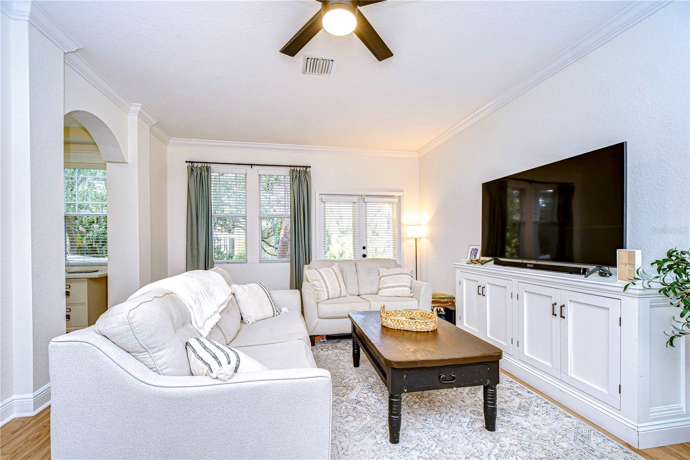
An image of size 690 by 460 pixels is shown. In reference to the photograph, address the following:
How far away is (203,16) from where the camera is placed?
221cm

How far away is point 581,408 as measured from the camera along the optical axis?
2.15 metres

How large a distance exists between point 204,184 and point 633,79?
196 inches

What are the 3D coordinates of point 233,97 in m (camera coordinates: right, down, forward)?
(-1.19, -1.41, 3.47)

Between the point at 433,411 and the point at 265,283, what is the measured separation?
3.60 metres

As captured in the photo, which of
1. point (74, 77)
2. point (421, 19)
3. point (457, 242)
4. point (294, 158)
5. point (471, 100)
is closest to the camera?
point (421, 19)

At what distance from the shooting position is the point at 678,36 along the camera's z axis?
6.45ft

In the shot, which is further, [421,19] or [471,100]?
[471,100]

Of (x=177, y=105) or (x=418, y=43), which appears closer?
(x=418, y=43)

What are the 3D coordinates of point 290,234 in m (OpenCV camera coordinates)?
(-0.89, 0.08, 5.30)

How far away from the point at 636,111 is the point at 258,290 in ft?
10.9

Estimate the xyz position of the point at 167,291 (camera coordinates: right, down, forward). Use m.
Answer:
(-1.00, 0.35, 1.85)

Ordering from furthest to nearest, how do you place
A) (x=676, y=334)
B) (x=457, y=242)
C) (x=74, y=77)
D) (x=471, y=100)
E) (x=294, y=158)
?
(x=294, y=158) > (x=457, y=242) > (x=471, y=100) > (x=74, y=77) > (x=676, y=334)

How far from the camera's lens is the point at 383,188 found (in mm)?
5695

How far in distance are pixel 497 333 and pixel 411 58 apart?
2.56 meters

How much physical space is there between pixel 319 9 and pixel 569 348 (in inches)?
114

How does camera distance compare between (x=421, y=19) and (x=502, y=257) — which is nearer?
(x=421, y=19)

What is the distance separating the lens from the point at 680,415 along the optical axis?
6.12 feet

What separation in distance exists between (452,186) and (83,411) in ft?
14.4

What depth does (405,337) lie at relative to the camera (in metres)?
2.29

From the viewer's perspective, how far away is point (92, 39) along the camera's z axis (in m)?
2.47

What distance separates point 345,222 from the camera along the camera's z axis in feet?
18.4

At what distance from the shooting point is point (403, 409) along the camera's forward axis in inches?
88.1
